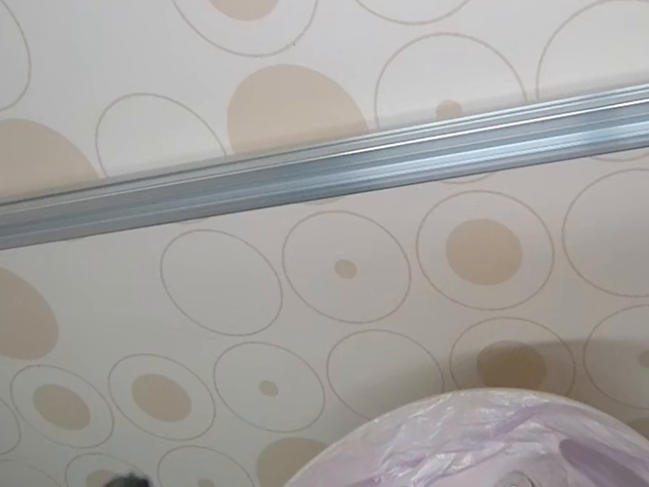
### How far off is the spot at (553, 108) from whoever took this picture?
The camera is 0.358 m from the spot at (553, 108).

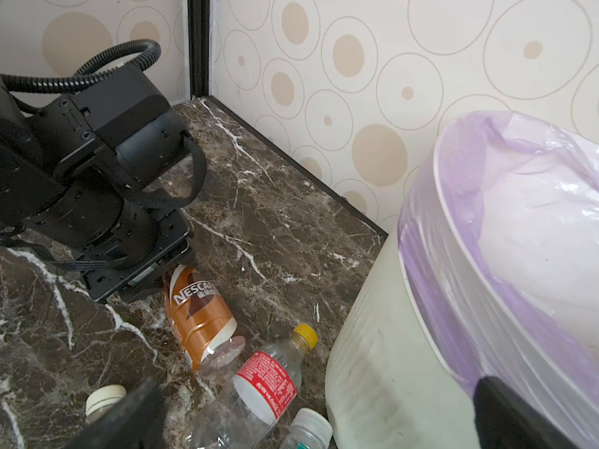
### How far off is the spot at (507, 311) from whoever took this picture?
The camera is 0.128 m from the spot at (507, 311).

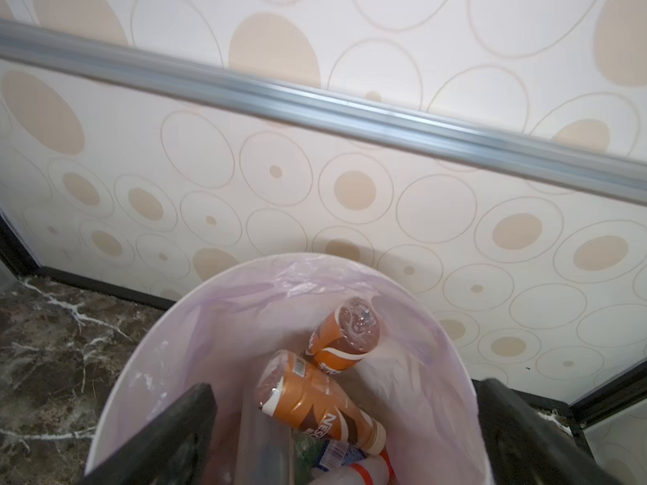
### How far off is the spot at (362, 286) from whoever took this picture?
The camera is 0.304 m from the spot at (362, 286).

